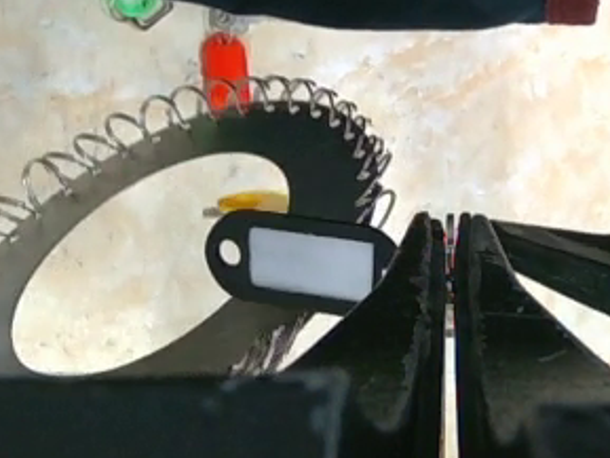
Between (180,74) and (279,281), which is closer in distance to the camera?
(279,281)

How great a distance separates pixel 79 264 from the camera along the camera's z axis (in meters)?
0.389

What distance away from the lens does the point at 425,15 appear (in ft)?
0.987

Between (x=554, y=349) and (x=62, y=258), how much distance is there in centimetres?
32.6

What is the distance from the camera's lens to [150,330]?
0.411m

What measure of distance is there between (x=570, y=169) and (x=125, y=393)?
1.822ft

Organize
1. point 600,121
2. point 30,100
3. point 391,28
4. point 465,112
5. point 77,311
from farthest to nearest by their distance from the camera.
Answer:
point 600,121
point 465,112
point 77,311
point 30,100
point 391,28

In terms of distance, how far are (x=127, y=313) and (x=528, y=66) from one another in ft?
0.954

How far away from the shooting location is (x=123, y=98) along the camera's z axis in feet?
1.266

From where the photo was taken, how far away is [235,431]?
3.5 cm

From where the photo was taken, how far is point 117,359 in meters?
0.405

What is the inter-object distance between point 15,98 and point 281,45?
12.9cm

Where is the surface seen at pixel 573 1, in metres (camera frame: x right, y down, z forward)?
(0.088, -0.075, 0.258)

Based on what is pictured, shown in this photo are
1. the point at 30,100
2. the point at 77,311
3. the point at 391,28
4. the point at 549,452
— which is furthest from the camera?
the point at 77,311

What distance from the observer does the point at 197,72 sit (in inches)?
15.85

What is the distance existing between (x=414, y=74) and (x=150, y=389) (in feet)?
1.476

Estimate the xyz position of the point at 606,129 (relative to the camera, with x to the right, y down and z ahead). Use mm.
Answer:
(219, -71, 573)

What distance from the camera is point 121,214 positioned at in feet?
1.293

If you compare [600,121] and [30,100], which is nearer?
[30,100]

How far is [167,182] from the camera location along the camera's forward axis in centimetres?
40.3

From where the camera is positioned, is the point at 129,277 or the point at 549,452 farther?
the point at 129,277

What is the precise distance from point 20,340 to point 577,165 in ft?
1.207

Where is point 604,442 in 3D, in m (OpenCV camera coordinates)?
(0.012, 0.008, 0.032)
